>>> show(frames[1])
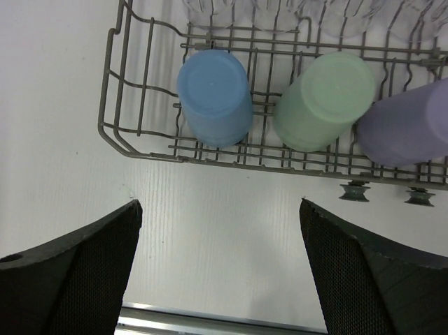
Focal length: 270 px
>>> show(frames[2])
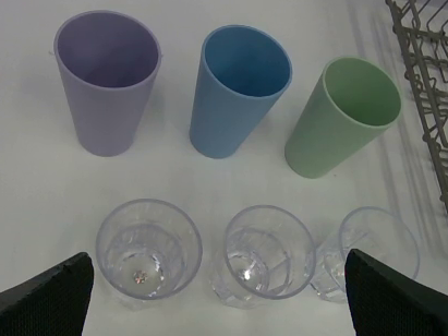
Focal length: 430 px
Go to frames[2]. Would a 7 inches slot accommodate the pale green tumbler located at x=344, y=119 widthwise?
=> yes
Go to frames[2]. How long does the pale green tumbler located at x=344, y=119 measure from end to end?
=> That's around 5.4 inches.
